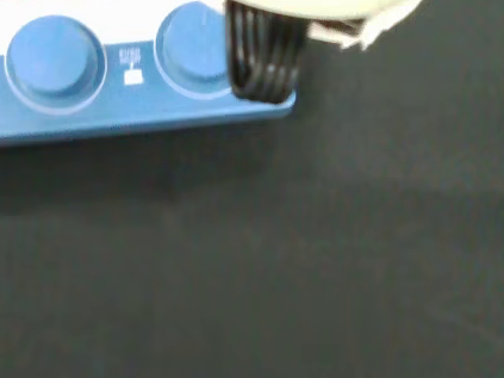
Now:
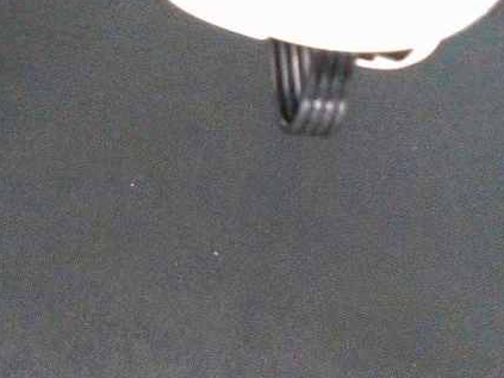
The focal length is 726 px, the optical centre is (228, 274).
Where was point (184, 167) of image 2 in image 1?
out of view
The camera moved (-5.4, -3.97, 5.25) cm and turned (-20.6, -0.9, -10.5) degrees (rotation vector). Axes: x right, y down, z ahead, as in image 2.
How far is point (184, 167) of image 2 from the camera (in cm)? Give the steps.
Same point in image 1: out of view, so can't triangulate
Depth by eye ≈ 25.8 cm
